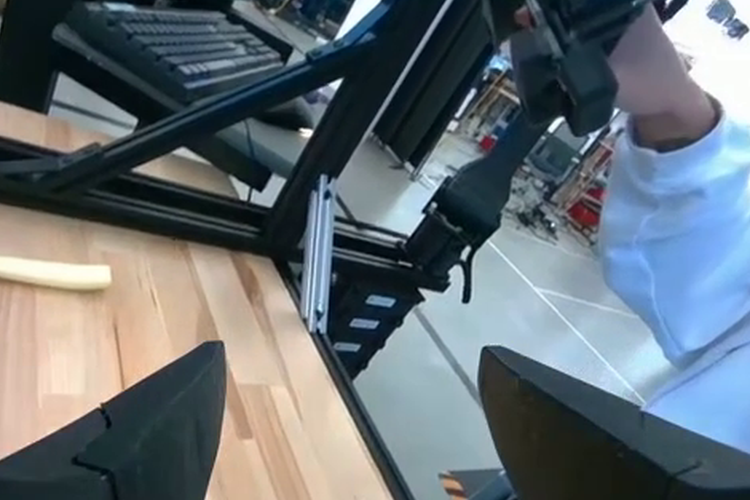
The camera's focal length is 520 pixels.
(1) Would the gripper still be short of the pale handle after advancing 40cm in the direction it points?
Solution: No.
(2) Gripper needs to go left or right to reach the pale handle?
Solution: left
